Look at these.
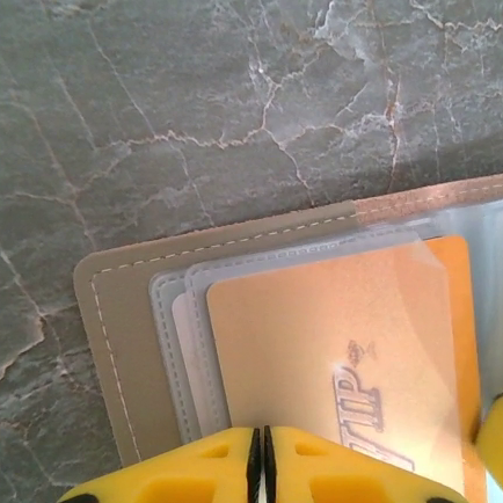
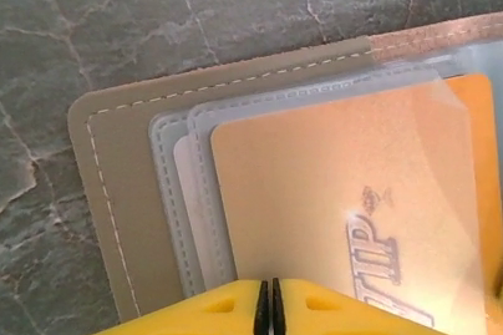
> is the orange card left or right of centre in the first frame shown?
right
